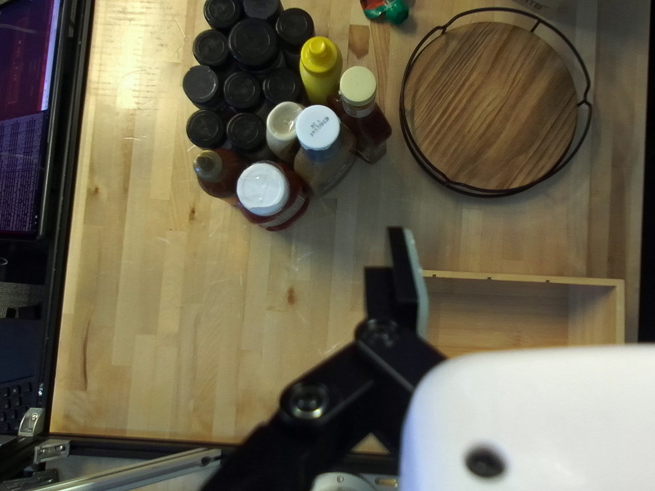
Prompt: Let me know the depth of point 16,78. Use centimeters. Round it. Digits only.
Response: 71

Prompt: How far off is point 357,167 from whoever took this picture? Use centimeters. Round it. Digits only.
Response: 64

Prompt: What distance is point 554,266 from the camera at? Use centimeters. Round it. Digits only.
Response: 62

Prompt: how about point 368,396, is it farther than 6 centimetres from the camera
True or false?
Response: true

